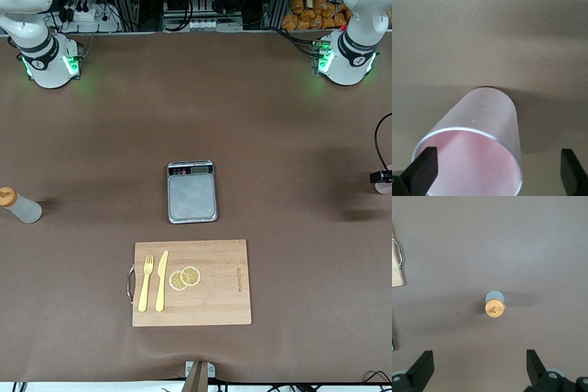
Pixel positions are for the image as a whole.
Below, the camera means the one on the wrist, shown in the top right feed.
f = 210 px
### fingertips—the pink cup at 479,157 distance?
0.036 m

